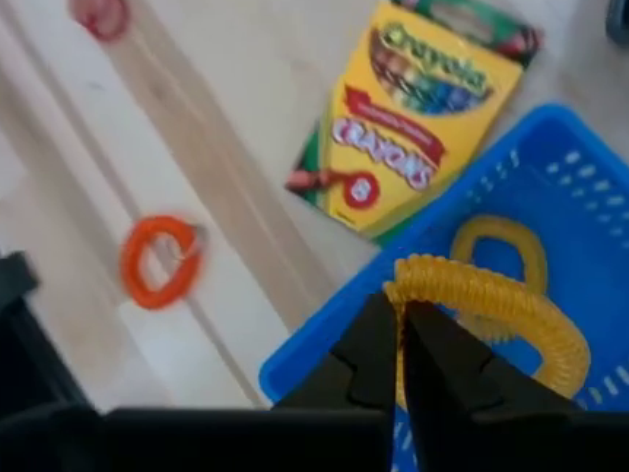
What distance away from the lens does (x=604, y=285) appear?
19.3 centimetres

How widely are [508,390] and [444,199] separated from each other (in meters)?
0.106

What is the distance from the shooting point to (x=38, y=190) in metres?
0.299

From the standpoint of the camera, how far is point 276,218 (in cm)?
24.6

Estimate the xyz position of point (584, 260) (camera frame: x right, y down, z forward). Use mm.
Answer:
(116, 11, 195)

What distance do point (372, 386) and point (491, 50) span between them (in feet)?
0.582

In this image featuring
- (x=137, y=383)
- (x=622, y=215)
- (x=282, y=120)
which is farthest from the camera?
(x=137, y=383)

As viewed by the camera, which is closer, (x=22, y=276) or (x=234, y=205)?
(x=234, y=205)

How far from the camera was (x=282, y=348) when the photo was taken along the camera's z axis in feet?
0.619

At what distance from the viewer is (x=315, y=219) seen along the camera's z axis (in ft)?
0.781

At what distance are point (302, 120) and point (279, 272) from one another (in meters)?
0.078

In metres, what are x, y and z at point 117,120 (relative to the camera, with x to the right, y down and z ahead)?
(-0.110, -0.065, 0.274)

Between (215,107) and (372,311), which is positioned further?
(215,107)

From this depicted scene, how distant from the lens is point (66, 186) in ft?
0.954

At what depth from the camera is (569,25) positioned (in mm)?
189

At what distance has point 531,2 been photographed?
0.636 ft

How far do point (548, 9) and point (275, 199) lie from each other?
151 mm
